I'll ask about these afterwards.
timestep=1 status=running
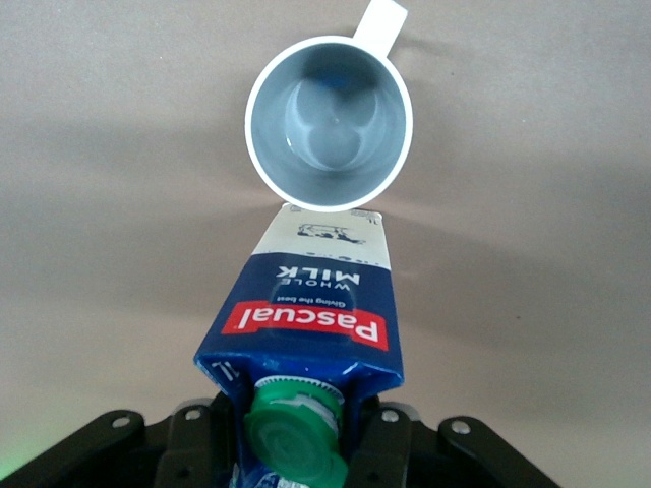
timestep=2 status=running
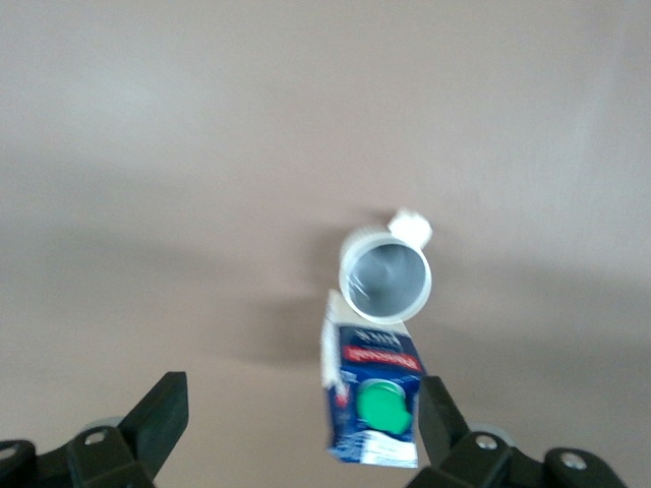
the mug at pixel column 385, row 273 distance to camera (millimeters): 458
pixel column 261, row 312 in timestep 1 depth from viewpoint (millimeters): 134
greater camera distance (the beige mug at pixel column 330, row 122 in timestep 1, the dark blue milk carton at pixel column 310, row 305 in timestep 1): beige mug
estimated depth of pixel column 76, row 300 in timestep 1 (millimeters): 346
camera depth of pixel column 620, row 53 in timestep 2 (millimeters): 423
